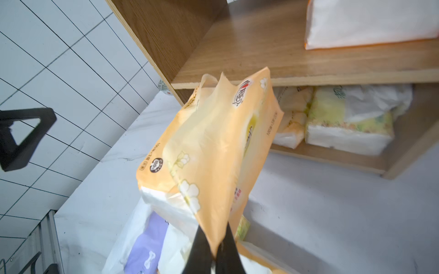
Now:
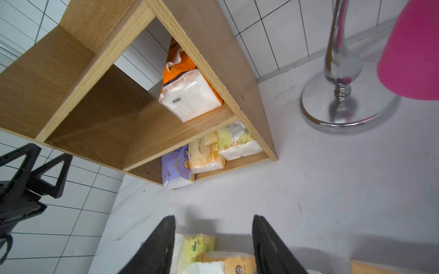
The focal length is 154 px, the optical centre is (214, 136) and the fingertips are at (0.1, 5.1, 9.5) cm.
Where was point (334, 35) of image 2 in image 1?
out of view
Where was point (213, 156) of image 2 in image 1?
[294, 127]
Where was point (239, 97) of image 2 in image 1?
out of view
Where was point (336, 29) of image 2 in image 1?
out of view
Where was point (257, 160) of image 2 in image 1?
[355, 164]
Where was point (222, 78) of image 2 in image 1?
out of view
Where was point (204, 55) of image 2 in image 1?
out of view
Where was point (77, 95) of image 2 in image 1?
out of view
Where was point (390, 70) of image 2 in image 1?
out of view
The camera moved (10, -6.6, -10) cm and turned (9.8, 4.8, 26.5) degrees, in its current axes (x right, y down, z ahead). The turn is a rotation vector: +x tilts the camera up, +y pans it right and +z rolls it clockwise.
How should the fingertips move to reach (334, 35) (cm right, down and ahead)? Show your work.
In image 1: out of view, so can't triangulate
Depth by eye ≈ 20.7 cm
Right of the camera ≈ 16.2 cm
Down from the camera ≈ -12.8 cm
From the fingertips = (right, down, depth) - fingertips = (16.2, -12.8, 20.7) - (0.1, 5.1, 9.5) = (16.1, -17.9, 11.2) cm
Would the fingertips close on that exact spot? no
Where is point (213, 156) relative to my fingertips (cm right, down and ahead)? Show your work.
In image 1: (294, 127)
Lens distortion: small
With the camera's turn undone = (294, 127) rotated by (-9.8, -4.8, -26.5) degrees = (272, 122)
Parallax in x = 272 - 213 = 59 px
Pixels from centre = 272 - 214 = 58 px
Depth = (focal length · move right - pixels from centre · move ahead) / parallax = (154 · 10 - 58 · (-10)) / 59 = (1540 - (-580)) / 59 = 2120 / 59 = 35.9 cm
Right of the camera ≈ -0.3 cm
Down from the camera ≈ 4.2 cm
From the fingertips = (right, down, depth) - fingertips = (-0.3, 4.2, 35.9) - (0.1, 5.1, 9.5) = (-0.4, -0.9, 26.4) cm
Would the fingertips close on that exact spot? no
